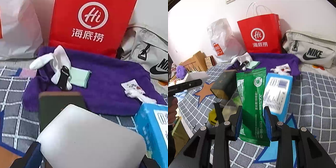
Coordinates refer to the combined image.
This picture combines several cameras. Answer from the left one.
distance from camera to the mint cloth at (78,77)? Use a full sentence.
Along the camera's viewing axis, the mint cloth at (78,77) is 39.0 cm out.
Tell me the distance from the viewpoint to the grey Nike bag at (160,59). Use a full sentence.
In camera coordinates, the grey Nike bag at (160,59) has a depth of 48.7 cm.
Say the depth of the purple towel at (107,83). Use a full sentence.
The purple towel at (107,83) is at a depth of 41.8 cm.
